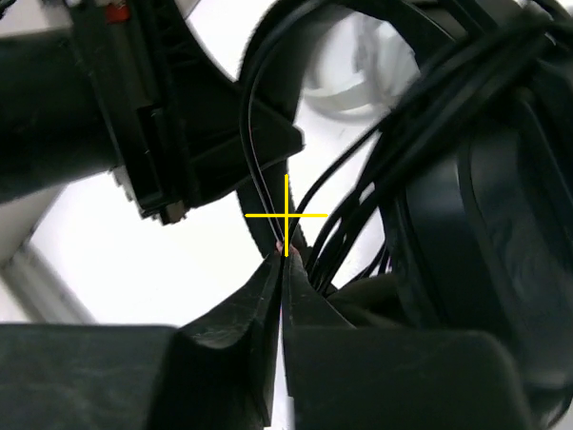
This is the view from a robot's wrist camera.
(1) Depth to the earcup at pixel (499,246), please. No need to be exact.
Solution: Approximately 4 in.
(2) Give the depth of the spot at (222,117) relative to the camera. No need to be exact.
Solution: Approximately 7 in.
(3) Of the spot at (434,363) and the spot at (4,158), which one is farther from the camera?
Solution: The spot at (4,158).
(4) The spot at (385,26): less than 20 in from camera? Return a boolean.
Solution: True
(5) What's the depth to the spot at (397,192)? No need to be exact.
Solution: Approximately 5 in.
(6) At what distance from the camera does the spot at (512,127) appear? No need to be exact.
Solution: Approximately 4 in.
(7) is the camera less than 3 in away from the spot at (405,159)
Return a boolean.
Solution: False
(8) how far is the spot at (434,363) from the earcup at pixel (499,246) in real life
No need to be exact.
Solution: Approximately 3 in.
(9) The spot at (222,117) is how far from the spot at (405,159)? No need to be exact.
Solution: Approximately 4 in.
